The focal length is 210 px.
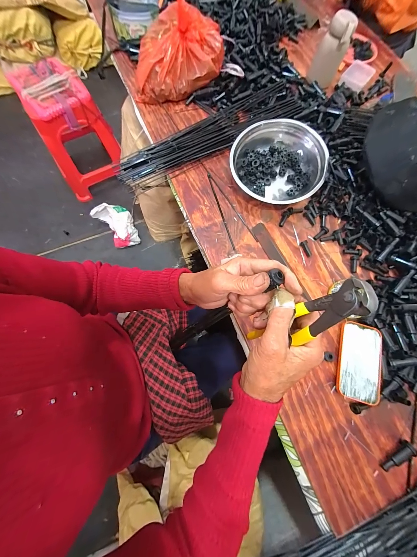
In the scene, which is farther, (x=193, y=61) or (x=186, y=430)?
(x=193, y=61)

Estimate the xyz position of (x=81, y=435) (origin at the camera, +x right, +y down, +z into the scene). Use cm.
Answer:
(-13.1, 16.2, 21.8)

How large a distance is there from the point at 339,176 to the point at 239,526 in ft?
2.284

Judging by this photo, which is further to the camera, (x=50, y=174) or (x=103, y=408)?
(x=50, y=174)

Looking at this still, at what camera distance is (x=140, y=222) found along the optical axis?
1.354 metres

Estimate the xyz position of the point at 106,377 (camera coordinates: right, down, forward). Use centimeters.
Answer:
(-15.3, 15.0, 31.8)

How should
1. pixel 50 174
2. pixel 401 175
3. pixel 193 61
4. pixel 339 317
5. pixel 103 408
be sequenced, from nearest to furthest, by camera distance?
pixel 339 317 → pixel 103 408 → pixel 401 175 → pixel 193 61 → pixel 50 174

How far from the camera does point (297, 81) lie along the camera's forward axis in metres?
0.652

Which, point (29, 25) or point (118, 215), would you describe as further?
point (29, 25)

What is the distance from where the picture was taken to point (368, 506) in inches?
14.26

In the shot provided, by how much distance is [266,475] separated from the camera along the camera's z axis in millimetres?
875

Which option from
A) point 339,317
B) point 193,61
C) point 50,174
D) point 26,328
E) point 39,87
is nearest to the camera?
point 339,317

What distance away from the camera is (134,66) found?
2.186 feet

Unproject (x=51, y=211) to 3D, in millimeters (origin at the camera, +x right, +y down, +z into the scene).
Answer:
(-977, -420, 1312)

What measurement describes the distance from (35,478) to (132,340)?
33.2 centimetres

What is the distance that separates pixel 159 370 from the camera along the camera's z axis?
47.0 cm

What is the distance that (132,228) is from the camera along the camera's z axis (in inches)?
49.21

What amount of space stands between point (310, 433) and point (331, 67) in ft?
3.205

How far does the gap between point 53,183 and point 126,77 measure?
1.044 meters

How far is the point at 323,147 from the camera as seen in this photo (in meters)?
0.492

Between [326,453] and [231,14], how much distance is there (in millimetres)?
1231

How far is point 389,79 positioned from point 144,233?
1.261 meters

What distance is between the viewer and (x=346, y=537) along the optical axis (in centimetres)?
35.3
